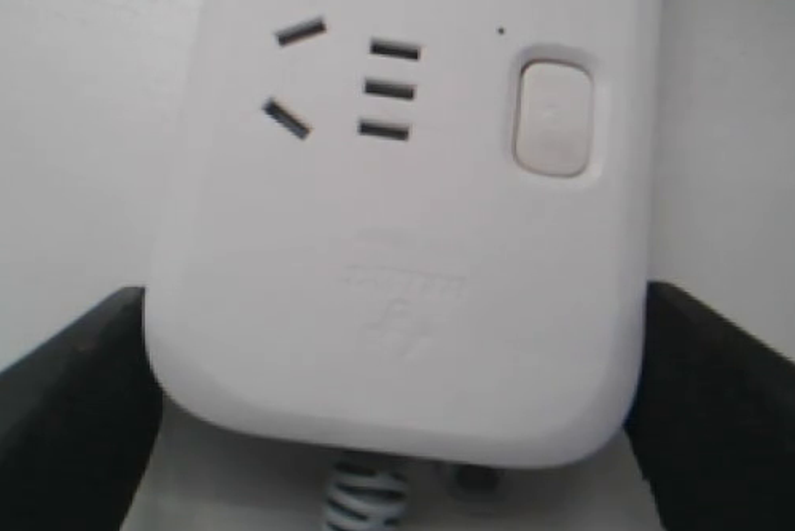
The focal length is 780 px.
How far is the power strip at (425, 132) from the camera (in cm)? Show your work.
Physical size: about 6.6 cm
Edges: (184, 119), (649, 145)
Apparent size = sqrt((649 - 184)^2 + (145 - 119)^2) = 466 px
Distance from the camera = focal length * physical size / apparent size = 780 * 6.6 / 466 = 11.0 cm
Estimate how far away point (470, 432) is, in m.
0.101
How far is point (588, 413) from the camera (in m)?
0.103
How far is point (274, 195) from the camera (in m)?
0.106
